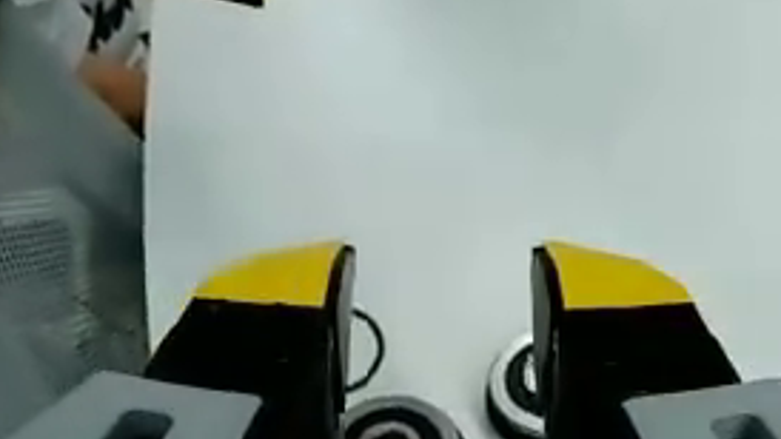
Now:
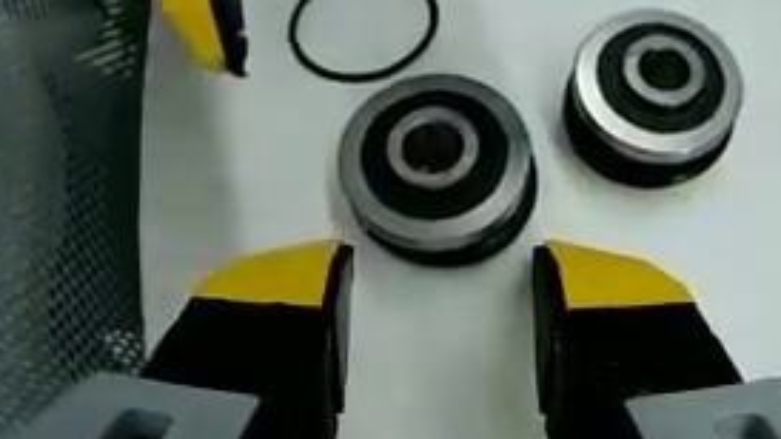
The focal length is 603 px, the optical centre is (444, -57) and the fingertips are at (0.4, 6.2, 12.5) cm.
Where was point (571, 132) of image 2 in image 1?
[493, 420]
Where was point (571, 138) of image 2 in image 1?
[493, 424]
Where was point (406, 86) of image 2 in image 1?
[364, 406]
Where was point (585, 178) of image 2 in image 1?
out of view
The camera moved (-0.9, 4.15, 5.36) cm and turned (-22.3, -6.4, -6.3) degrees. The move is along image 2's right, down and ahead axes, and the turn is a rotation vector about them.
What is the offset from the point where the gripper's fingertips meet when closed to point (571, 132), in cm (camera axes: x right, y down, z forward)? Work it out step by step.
Same point in image 1: (493, 420)
Lens distortion: too large to triangulate
Depth ≈ 13.5 cm
Right of the camera ≈ 3.0 cm
Down from the camera ≈ 4.4 cm
Offset = (right, down, depth) − fingertips = (3.0, 4.4, 13.5) − (0.4, 6.2, 12.5) = (2.6, -1.8, 1.0) cm
Would closing now pinch that exact spot? maybe
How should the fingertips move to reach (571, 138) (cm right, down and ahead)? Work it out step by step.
Same point in image 1: (493, 424)
Lens distortion: too large to triangulate
Depth ≈ 13.5 cm
Right of the camera ≈ 3.0 cm
Down from the camera ≈ 4.6 cm
Offset = (right, down, depth) − fingertips = (3.0, 4.6, 13.5) − (0.4, 6.2, 12.5) = (2.6, -1.6, 1.0) cm
Would closing now pinch that exact spot? maybe
